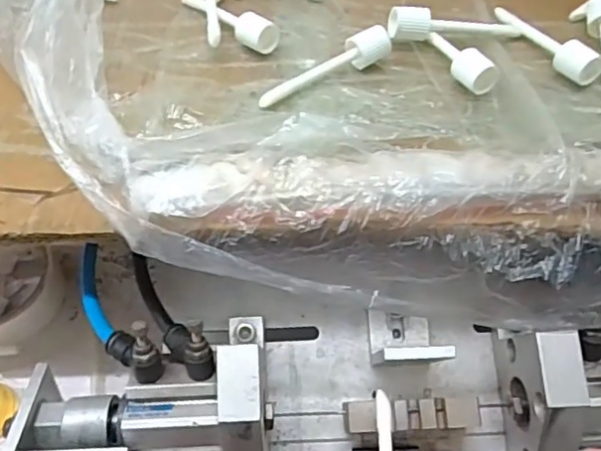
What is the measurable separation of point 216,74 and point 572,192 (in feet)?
0.666

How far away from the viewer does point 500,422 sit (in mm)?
344

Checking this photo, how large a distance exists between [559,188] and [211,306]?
21.0 centimetres

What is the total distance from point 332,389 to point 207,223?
0.141 m

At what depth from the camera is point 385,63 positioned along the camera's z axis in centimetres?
34.9

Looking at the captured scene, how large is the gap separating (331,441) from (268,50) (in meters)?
0.231

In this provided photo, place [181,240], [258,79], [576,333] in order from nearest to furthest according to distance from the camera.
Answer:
[181,240] → [576,333] → [258,79]

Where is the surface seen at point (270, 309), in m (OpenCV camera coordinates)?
(-0.018, 0.051, 0.360)

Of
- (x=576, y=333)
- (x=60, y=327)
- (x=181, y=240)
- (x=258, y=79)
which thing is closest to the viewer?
(x=181, y=240)

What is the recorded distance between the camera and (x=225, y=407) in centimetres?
28.1

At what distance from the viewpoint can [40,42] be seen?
0.299 meters

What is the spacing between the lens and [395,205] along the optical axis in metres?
0.265

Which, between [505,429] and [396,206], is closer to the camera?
[396,206]

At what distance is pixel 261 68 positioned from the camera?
0.347 metres

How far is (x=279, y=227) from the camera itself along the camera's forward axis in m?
0.266

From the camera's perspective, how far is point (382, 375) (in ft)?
1.160

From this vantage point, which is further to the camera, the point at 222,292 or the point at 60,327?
the point at 60,327

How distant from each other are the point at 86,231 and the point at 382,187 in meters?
0.145

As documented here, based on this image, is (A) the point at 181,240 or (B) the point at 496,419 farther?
(B) the point at 496,419

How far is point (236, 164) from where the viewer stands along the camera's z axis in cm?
28.8

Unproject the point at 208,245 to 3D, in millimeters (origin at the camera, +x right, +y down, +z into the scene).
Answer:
(-41, 9, 264)

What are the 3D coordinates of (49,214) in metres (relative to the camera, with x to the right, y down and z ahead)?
(-0.124, -0.006, 0.292)

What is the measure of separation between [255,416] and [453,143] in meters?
0.170
